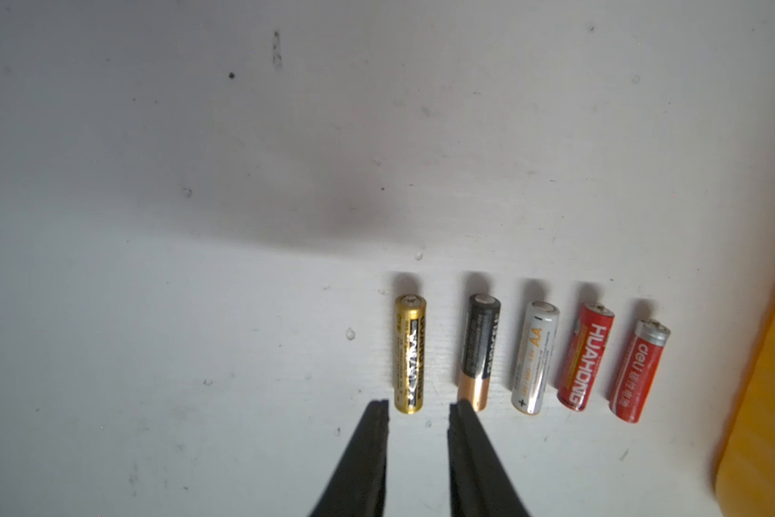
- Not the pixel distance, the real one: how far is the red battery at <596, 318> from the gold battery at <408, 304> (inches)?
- Just about 3.4 inches.
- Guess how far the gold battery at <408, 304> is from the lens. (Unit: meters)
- The gold battery at <408, 304> sits about 0.130 meters away.
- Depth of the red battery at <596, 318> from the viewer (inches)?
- Roughly 5.6 inches.
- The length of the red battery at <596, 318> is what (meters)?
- Maybe 0.049 meters.
